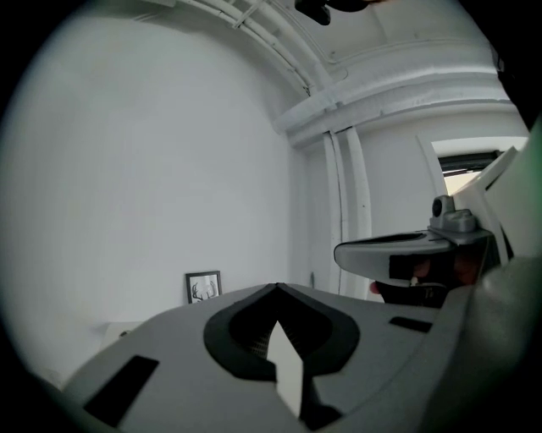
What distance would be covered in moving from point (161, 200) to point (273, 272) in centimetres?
70.5

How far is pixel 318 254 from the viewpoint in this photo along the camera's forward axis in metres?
1.04

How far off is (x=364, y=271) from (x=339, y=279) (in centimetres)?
81.5

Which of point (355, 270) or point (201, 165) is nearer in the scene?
point (355, 270)

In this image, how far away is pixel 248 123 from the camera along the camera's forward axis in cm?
74.3

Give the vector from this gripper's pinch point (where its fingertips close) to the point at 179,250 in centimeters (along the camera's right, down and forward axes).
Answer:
(-37.6, 8.0, 32.5)

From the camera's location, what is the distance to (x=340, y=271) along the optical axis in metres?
0.73

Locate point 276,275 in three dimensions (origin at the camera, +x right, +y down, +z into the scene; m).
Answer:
(0.029, 0.377, 0.786)

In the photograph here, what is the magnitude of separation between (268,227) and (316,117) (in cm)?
94.3

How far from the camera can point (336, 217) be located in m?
0.80

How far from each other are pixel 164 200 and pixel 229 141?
0.46 meters

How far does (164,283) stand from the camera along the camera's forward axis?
14.63 inches

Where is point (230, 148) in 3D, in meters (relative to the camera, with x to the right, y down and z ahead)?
(-0.228, -0.384, 0.641)

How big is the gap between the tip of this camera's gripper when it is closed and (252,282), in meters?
0.64

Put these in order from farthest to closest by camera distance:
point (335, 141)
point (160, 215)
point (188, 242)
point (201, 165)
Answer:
point (335, 141) > point (201, 165) > point (188, 242) > point (160, 215)

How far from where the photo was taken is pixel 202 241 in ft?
1.67

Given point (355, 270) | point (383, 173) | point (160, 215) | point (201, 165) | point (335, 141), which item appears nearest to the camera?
point (355, 270)

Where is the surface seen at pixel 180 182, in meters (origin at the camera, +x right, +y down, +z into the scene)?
(-0.381, -0.148, 0.460)

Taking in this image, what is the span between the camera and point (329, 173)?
871 mm

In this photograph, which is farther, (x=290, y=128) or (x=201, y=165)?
(x=290, y=128)

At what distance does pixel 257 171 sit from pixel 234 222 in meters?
0.36

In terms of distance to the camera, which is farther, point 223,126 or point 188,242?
point 223,126

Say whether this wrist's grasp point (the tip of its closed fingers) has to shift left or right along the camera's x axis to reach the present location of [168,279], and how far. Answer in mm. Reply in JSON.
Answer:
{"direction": "left", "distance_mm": 409}

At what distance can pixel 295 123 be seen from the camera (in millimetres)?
869

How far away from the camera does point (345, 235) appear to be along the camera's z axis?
75.0 cm

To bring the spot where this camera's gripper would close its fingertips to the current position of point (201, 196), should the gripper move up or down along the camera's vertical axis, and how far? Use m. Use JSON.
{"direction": "up", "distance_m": 0.146}

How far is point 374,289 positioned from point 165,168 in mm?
693
